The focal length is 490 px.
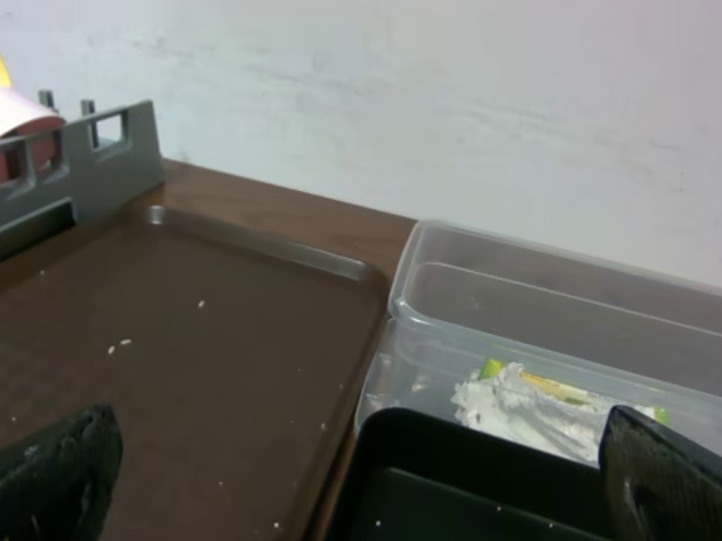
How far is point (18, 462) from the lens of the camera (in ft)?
0.25

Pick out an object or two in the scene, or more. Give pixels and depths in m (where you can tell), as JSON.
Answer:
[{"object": "black tray", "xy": [479, 481], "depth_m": 0.280}, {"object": "clear container", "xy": [597, 325]}, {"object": "brown tray", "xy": [148, 361], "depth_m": 0.328}]

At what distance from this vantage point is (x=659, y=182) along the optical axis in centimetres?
53.8

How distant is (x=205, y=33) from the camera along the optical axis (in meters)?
0.57

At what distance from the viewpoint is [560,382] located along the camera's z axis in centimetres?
30.8

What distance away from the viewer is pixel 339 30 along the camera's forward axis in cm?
54.0

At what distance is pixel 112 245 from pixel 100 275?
54 millimetres

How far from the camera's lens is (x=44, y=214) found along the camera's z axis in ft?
1.38

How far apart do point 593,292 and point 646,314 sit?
4.5cm

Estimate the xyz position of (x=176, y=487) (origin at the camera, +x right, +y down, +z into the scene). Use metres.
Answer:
(-0.097, 0.114, 0.254)

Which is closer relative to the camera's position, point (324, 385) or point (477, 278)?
point (324, 385)

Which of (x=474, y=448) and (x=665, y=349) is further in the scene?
(x=665, y=349)

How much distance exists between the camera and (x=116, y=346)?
33.6 centimetres

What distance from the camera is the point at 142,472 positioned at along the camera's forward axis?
258 mm

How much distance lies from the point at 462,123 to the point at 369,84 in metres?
0.12

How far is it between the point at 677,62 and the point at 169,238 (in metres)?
0.53

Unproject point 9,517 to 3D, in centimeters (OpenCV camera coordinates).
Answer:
(-5.5, 3.9, 7.5)

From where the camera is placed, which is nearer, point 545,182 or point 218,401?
point 218,401
